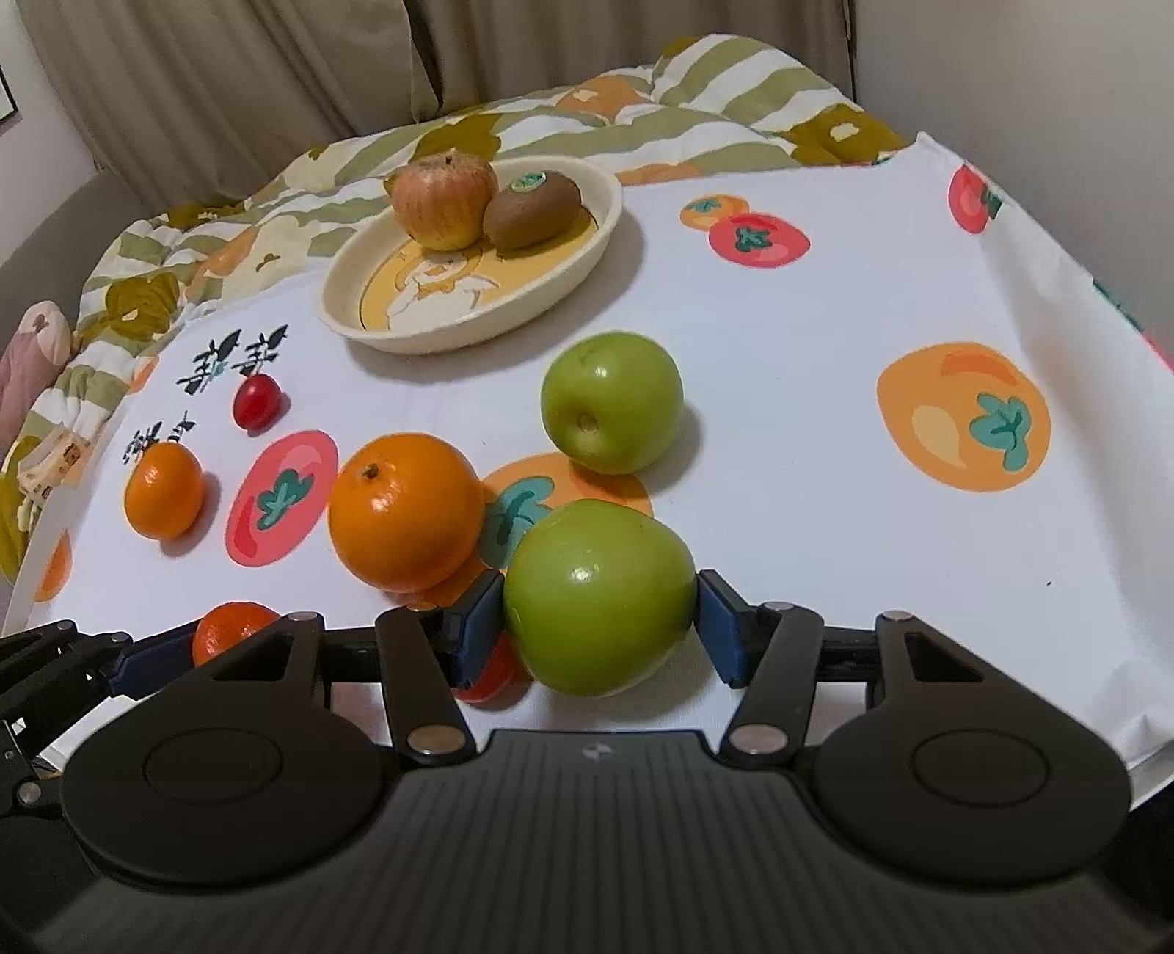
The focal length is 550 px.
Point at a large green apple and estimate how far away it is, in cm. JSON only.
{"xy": [601, 584], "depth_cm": 11.6}
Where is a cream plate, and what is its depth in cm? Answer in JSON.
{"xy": [397, 296], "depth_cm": 32.7}
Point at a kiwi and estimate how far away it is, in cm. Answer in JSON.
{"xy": [536, 207], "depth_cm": 30.0}
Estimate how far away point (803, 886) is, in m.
0.034
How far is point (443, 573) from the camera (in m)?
0.188
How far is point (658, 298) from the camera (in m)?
0.278
